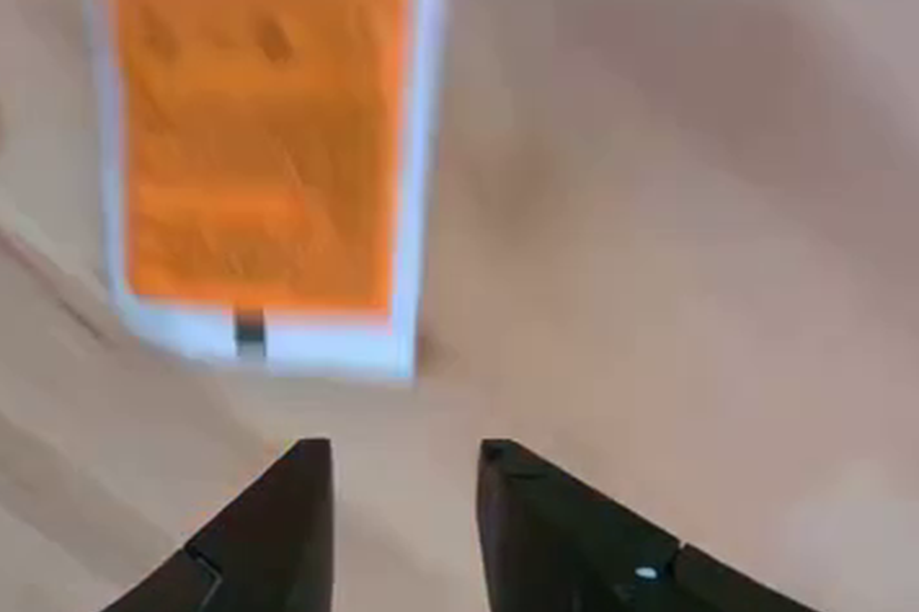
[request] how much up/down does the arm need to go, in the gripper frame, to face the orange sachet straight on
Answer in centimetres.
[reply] up 3.6 cm
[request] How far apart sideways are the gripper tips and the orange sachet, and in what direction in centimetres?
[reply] left 2.5 cm
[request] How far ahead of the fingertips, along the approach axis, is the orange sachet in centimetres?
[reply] 6.7 cm
